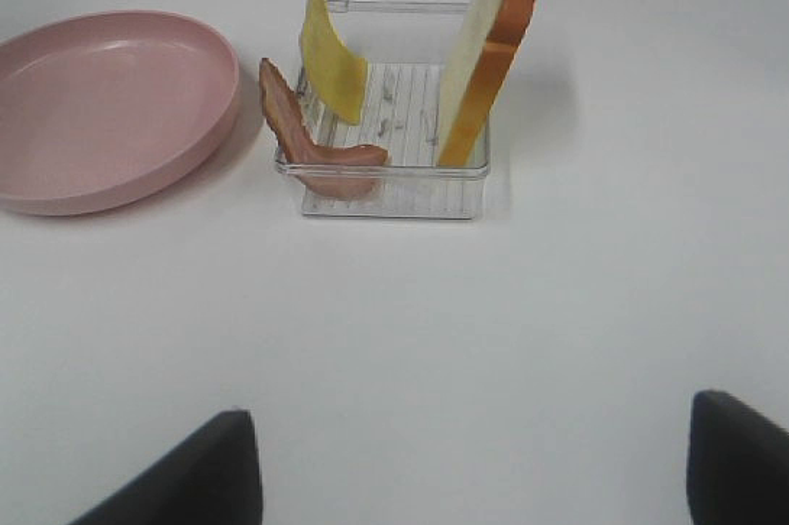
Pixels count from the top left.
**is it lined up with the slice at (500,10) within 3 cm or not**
Nope.

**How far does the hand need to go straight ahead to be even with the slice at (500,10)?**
That'd be 342 mm.

